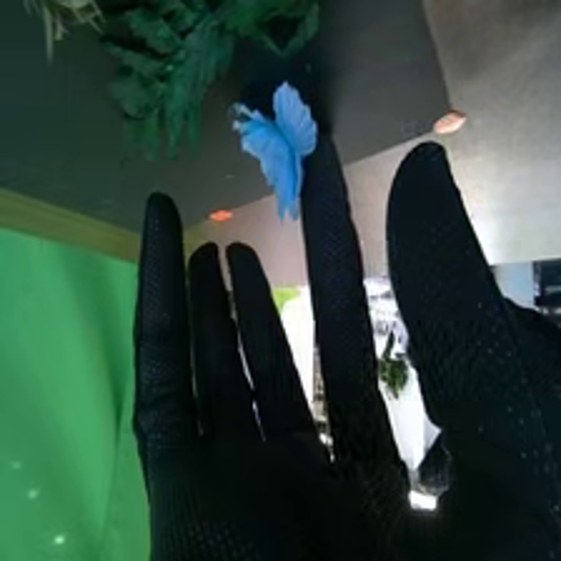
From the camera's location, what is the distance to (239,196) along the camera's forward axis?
0.237 m

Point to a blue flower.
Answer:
(281, 144)

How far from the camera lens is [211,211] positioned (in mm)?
265
